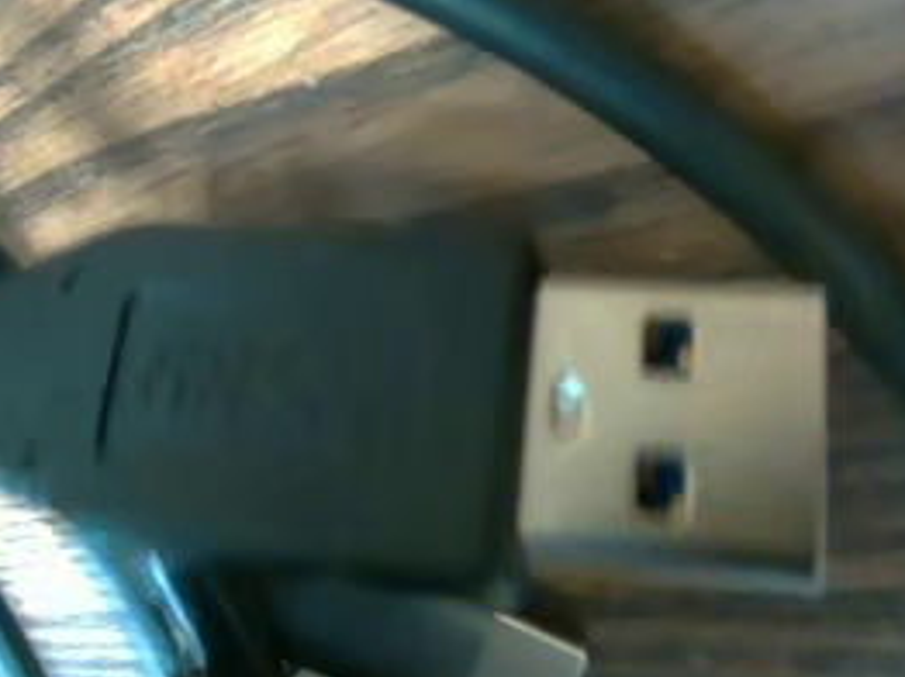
Give me the range from the camera to the plug seen at <678, 367>.
5.8 centimeters.
Tell me the width of the plug seen at <678, 367> in the real world.
1.5 centimeters.
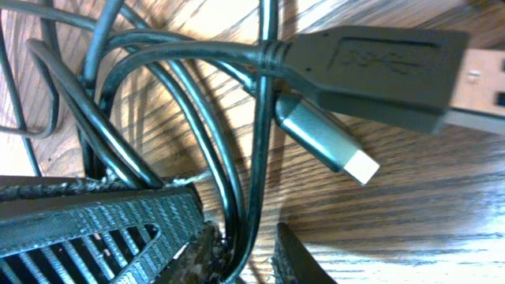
Give me the range from the camera to the plug seen at <374, 73>.
5.0 centimeters.
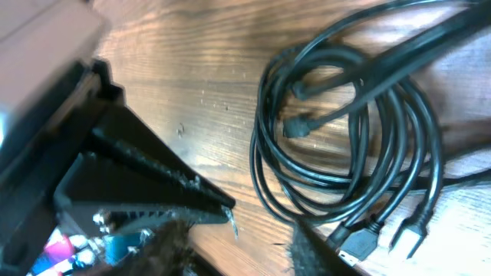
Give me the range from the camera to the plug seen at <295, 127>.
16.2 centimeters.
